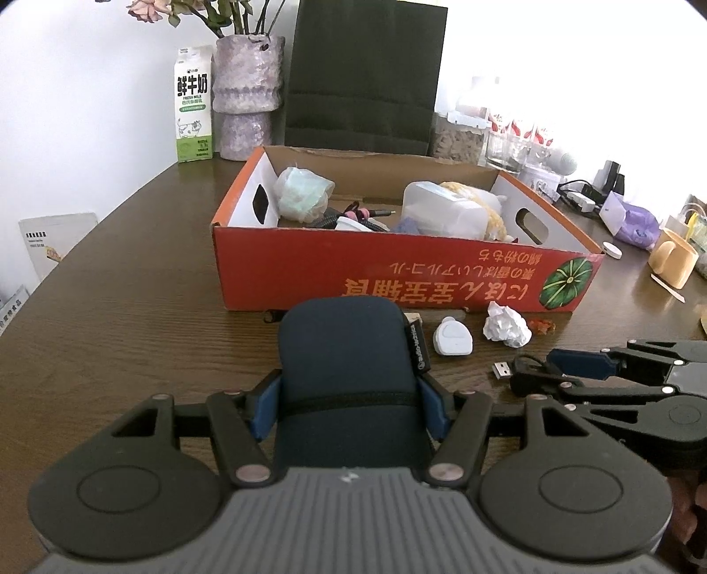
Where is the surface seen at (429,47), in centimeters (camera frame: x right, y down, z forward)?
(13.1, -41.2, 42.2)

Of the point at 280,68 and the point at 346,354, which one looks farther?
the point at 280,68

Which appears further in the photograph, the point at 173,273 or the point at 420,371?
the point at 173,273

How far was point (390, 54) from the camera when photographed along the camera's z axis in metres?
0.439

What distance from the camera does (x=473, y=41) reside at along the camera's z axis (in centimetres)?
49.2

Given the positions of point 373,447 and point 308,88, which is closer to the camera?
point 373,447

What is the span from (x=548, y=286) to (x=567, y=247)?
2.94 inches

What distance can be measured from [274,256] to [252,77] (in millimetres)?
432

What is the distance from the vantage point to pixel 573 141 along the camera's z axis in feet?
1.996

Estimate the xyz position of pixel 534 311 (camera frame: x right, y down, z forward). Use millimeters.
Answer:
(167, 15, 268)

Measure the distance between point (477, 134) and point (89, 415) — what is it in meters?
0.664

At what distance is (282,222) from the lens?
0.342 meters

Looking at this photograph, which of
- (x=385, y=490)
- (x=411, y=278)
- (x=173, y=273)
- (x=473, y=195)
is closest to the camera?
(x=385, y=490)

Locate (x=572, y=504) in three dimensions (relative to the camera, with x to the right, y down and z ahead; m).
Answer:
(0.040, 0.038, 0.041)

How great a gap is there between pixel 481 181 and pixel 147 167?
72.0cm

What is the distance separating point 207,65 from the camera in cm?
44.8

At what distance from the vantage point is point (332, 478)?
0.057 m

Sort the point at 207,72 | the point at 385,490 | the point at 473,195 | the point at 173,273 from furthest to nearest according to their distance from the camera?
the point at 207,72 > the point at 473,195 > the point at 173,273 > the point at 385,490

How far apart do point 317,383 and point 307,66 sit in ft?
1.734

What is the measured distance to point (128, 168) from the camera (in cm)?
63.3

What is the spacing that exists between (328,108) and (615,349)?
0.529 meters

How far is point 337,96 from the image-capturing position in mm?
485

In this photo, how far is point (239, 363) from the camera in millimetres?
203
